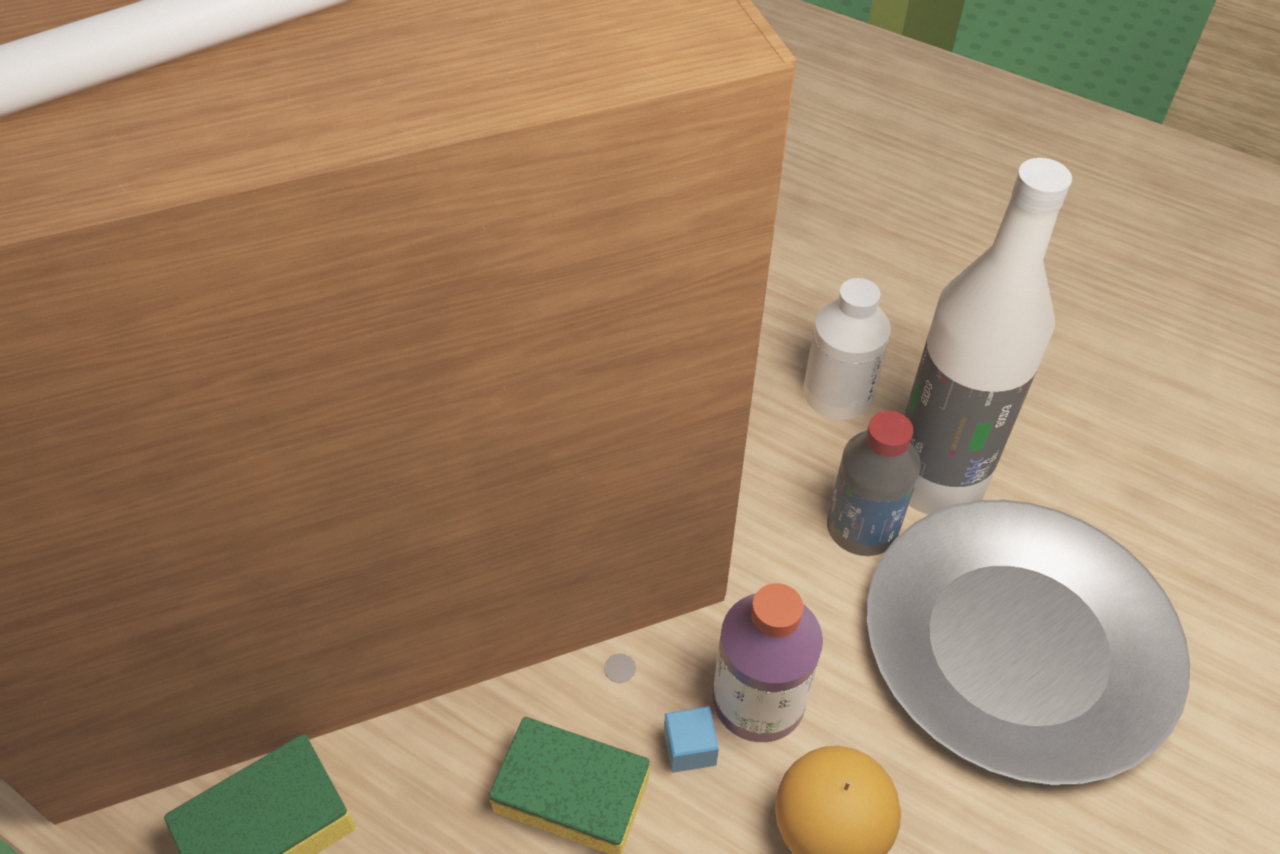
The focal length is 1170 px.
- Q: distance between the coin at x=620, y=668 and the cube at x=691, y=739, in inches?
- 3 inches
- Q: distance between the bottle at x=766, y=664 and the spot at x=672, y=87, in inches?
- 14 inches
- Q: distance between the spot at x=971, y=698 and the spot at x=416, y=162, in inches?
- 21 inches
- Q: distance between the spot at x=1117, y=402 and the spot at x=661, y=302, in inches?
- 22 inches
